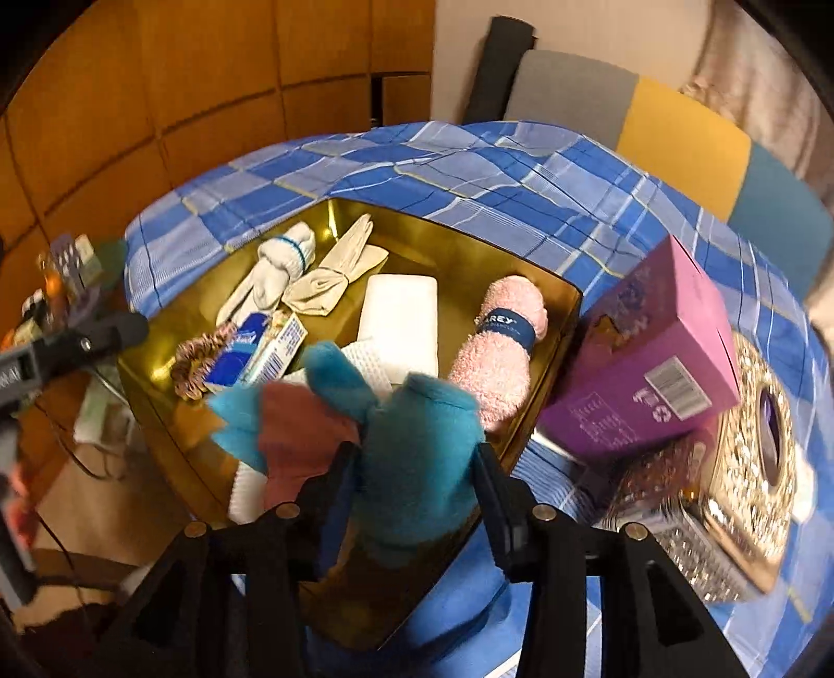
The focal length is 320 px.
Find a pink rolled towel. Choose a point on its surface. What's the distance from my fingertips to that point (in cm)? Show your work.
Where the fingertips would meet: pixel (417, 453), depth ≈ 12.9 cm
Pink rolled towel: pixel (501, 350), depth ≈ 19.6 cm
Ahead = object depth - fingertip depth = 19.6 - 12.9 = 6.7 cm
Right of the fingertips ≈ 5.3 cm
Down from the fingertips ≈ -4.6 cm
Total distance = √(ahead² + right² + down²) = √(6.7² + 5.3² + (-4.6)²) = 9.7 cm
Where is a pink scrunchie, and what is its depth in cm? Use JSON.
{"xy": [193, 365], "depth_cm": 21.4}
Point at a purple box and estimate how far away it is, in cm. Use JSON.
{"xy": [652, 365], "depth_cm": 10.9}
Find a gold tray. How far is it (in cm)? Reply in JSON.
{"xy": [172, 433], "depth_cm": 19.4}
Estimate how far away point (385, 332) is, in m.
0.225
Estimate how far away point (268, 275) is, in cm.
25.0
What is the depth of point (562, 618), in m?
0.041
